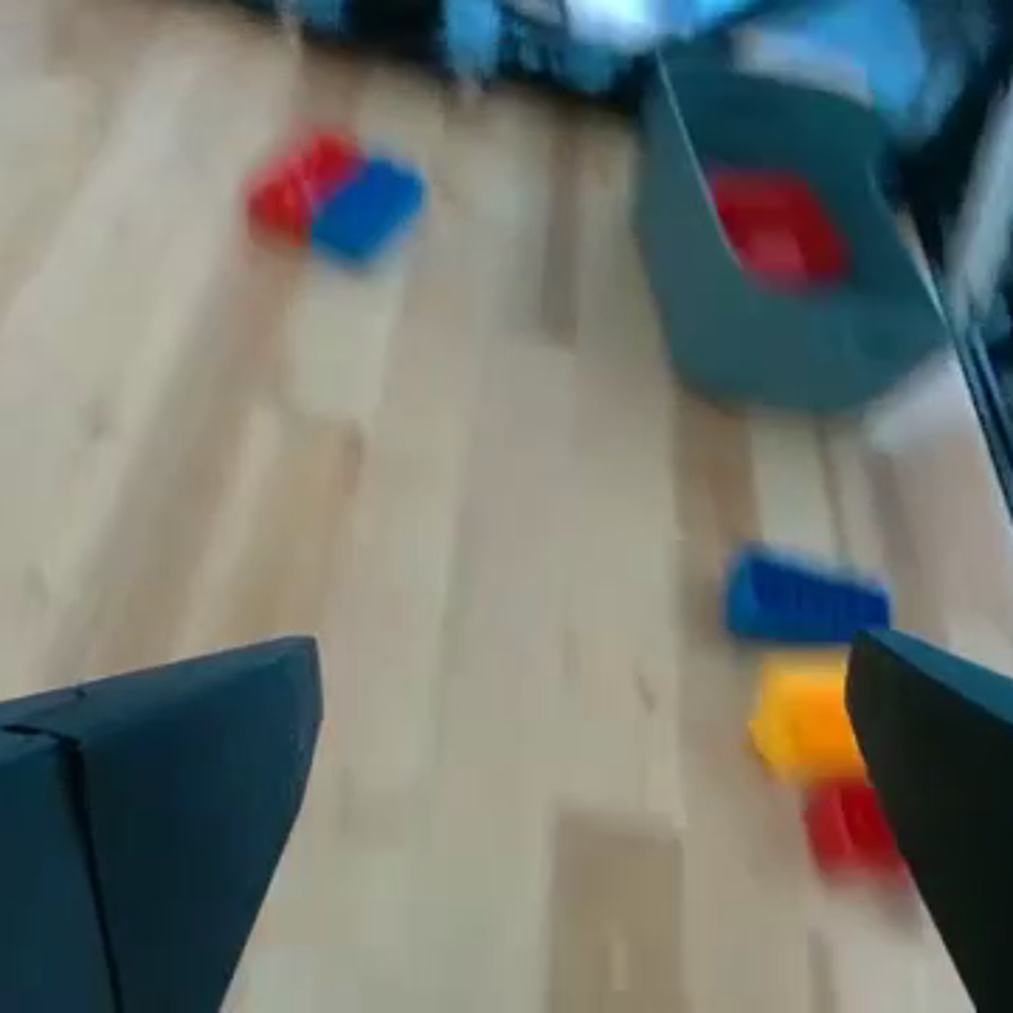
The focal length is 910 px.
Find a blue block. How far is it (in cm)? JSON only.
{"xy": [370, 212], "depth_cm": 43.2}
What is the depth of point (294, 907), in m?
0.26
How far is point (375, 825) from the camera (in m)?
0.28
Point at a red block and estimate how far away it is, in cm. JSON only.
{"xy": [313, 170], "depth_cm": 43.6}
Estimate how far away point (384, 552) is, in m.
0.34
